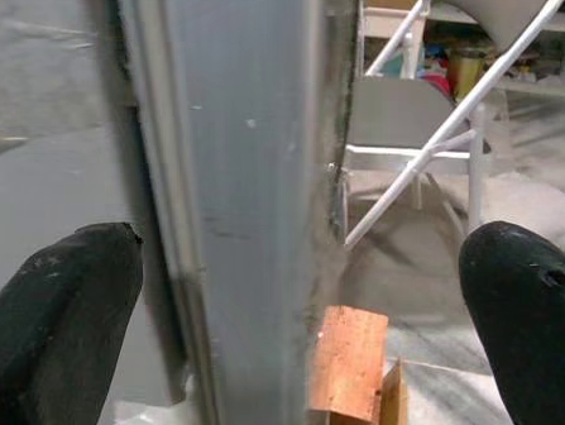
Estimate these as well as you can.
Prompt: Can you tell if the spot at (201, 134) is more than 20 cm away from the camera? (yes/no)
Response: no

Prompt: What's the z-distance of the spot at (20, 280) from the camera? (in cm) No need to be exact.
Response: 7

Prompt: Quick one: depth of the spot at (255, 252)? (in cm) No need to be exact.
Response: 13

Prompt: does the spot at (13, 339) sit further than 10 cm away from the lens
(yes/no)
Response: no

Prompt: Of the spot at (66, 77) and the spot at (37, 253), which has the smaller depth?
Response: spot at (37, 253)

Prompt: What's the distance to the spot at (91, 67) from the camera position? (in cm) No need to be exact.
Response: 10

